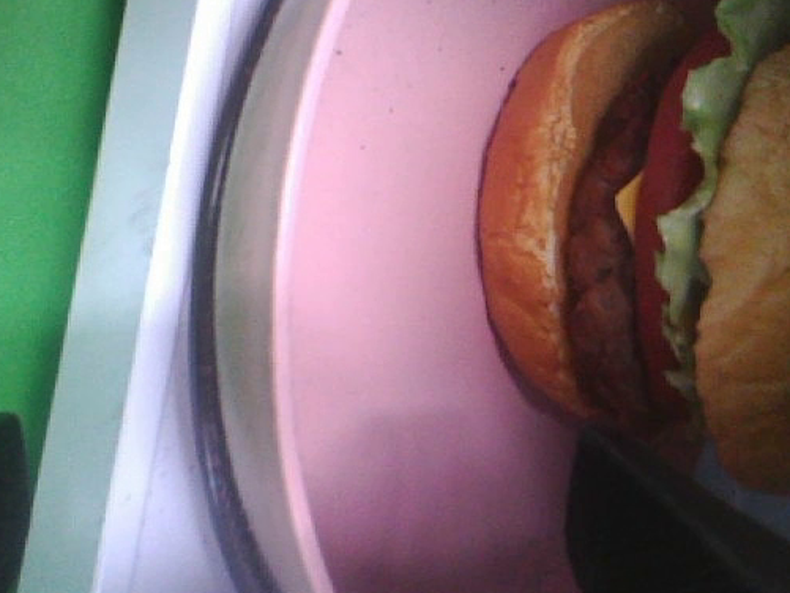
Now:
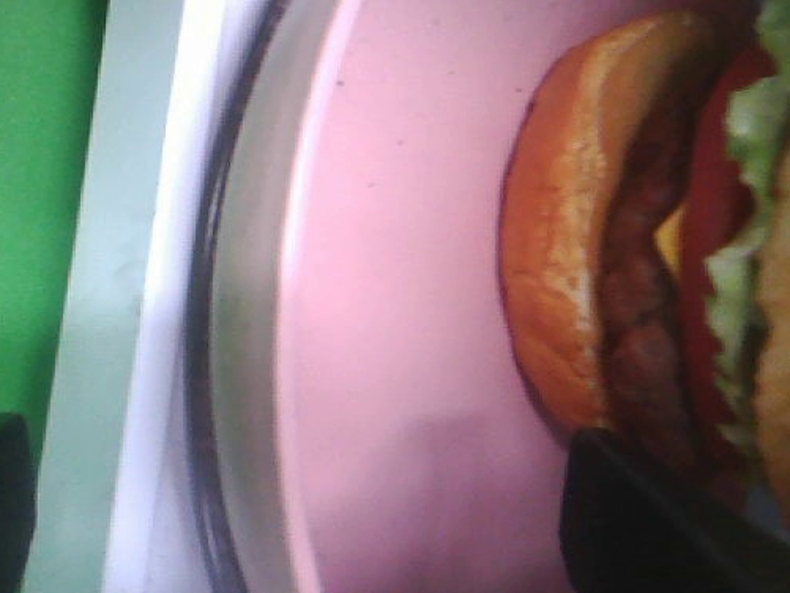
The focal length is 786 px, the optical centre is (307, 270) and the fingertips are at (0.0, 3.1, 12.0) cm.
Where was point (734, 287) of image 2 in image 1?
[681, 244]
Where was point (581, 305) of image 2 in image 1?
[548, 264]
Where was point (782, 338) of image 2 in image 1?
[721, 289]
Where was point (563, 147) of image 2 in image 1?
[539, 120]
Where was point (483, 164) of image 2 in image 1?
[466, 135]
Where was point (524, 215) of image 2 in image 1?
[501, 182]
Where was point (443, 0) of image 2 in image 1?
out of view
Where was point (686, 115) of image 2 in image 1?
[651, 93]
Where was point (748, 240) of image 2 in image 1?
[695, 202]
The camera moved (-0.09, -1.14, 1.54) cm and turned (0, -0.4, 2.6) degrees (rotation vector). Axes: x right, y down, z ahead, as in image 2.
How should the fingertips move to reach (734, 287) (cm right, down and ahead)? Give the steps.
In image 1: (681, 244)
Lens distortion: small
Corrected for the turn = (681, 244) rotated by (0, 0.4, -2.6) degrees = (686, 227)
Shift in y = 227 - 287 = -60 px
Pixels from centre = 227 - 270 = -43 px
Depth = (focal length · move down - pixels from centre · move ahead) / shift = (786 · (-1.14) - (-43) · 1.54) / (-60) = (-896.04 - (-66.22)) / (-60) = -829.82 / (-60) = 13.8 cm
Right of the camera = (x - centre x) · depth / focal length = (734 - 307) · 13.8 / 786 = 7.5 cm
Down from the camera = (y - centre y) · depth / focal length = (287 - 270) · 13.8 / 786 = 0.3 cm
From the fingertips = (right, down, depth) - fingertips = (7.5, 0.3, 13.8) - (0.0, 3.1, 12.0) = (7.5, -2.8, 1.8) cm
Between the fingers? no
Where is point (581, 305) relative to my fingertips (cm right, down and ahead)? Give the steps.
In image 1: (548, 264)
Lens distortion: small
Corrected for the turn = (548, 264) rotated by (0, 0.4, -2.6) degrees = (553, 253)
Shift in y = 253 - 305 = -52 px
Pixels from centre = 253 - 270 = -17 px
Depth = (focal length · move down - pixels from centre · move ahead) / shift = (786 · (-1.14) - (-17) · 1.54) / (-52) = (-896.04 - (-26.18)) / (-52) = -869.86 / (-52) = 16.7 cm
Right of the camera = (x - centre x) · depth / focal length = (581 - 307) · 16.7 / 786 = 5.8 cm
Down from the camera = (y - centre y) · depth / focal length = (305 - 270) · 16.7 / 786 = 0.7 cm
From the fingertips = (right, down, depth) - fingertips = (5.8, 0.7, 16.7) - (0.0, 3.1, 12.0) = (5.8, -2.4, 4.7) cm
Between the fingers? no
